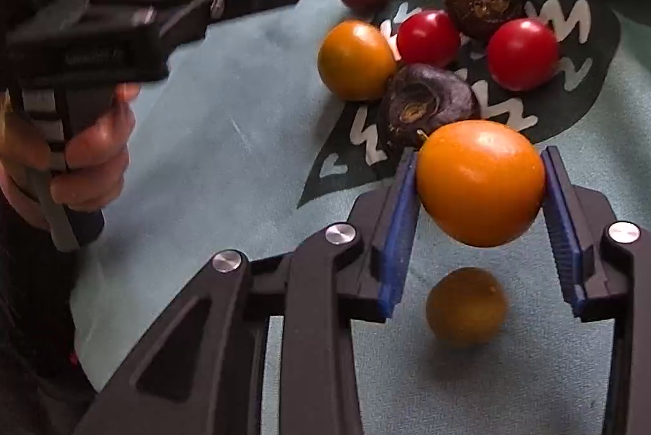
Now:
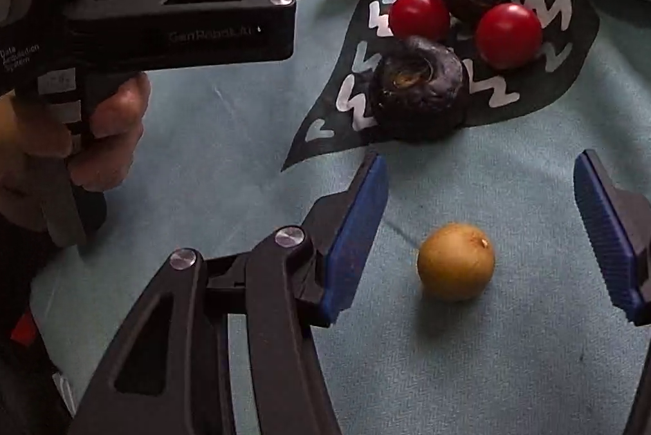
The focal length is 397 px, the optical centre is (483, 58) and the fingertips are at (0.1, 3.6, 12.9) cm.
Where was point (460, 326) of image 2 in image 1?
[470, 369]
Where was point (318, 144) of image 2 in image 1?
[332, 180]
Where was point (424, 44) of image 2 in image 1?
[428, 72]
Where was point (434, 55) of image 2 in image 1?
[440, 83]
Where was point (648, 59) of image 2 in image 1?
out of view
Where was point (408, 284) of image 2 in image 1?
[419, 327]
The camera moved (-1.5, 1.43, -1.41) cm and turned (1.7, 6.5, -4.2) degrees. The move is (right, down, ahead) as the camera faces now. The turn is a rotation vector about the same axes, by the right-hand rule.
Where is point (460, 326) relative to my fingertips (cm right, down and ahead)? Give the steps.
In image 1: (470, 369)
Lens distortion: too large to triangulate
Estimated depth ~ 11.2 cm
Right of the camera ~ -0.8 cm
Down from the camera ~ 9.1 cm
From the fingertips = (right, down, depth) - fingertips = (-0.8, 9.1, 11.2) - (0.1, 3.6, 12.9) = (-0.9, 5.5, -1.7) cm
Would the fingertips close on that exact spot? no
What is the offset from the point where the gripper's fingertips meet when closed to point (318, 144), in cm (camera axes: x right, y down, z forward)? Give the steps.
In image 1: (332, 180)
Lens distortion: noticeable, but triangulation still works here
With the camera's turn undone = (332, 180) rotated by (-1.7, -6.5, 4.2) degrees = (266, 186)
Disparity in x = 266 - 318 = -52 px
Pixels from centre = 266 - 483 = -217 px
Depth = (focal length * move right - pixels from centre * move ahead) / disparity = (397 * (-1.5) - (-217) * (-1.41)) / (-52) = (-595.5 - 305.97) / (-52) = -901.47 / (-52) = 17.3 cm
Right of the camera ~ -7.8 cm
Down from the camera ~ 4.0 cm
From the fingertips = (right, down, depth) - fingertips = (-7.8, 4.0, 17.3) - (0.1, 3.6, 12.9) = (-7.9, 0.4, 4.4) cm
Would the fingertips close on that exact spot? no
